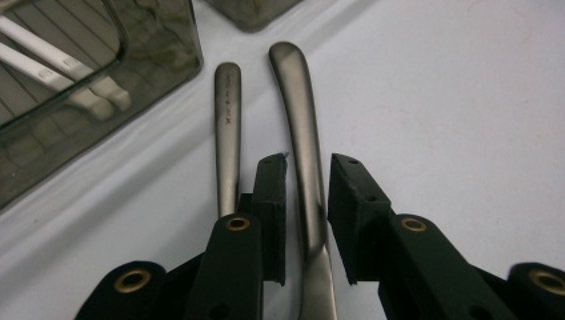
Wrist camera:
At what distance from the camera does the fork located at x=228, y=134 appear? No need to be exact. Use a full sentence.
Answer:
The distance between the lens and the fork located at x=228, y=134 is 13 cm.
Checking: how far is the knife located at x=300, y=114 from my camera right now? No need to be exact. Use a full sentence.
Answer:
From the viewpoint of this photo, the knife located at x=300, y=114 is 14 cm away.
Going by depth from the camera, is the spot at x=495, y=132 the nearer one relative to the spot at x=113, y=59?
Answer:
no
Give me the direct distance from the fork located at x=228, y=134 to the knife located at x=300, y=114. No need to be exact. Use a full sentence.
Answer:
Taking depth into account, the fork located at x=228, y=134 and the knife located at x=300, y=114 are 3 cm apart.
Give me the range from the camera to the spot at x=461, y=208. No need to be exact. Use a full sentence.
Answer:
The spot at x=461, y=208 sits 13 cm from the camera.
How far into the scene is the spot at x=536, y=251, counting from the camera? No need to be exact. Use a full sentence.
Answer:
The camera sees the spot at x=536, y=251 at a depth of 12 cm.
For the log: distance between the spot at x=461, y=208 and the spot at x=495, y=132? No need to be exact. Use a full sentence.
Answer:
Going straight from the spot at x=461, y=208 to the spot at x=495, y=132 covers 5 cm.
